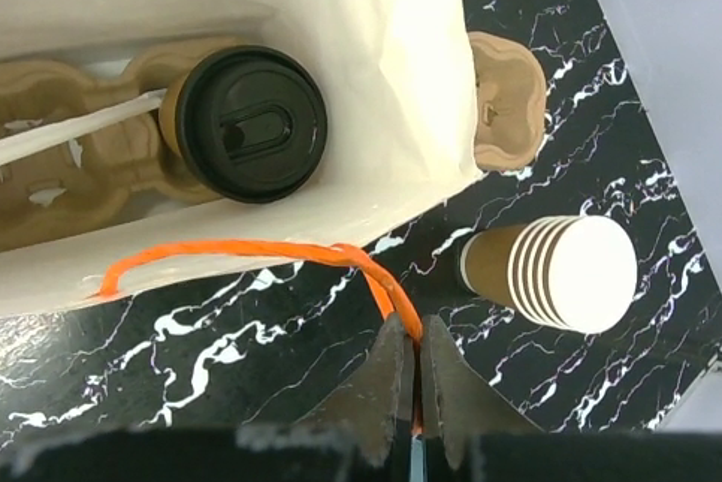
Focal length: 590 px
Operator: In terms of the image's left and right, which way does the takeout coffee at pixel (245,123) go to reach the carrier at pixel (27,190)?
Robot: Left
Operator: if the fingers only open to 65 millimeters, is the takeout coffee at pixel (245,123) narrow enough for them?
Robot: No
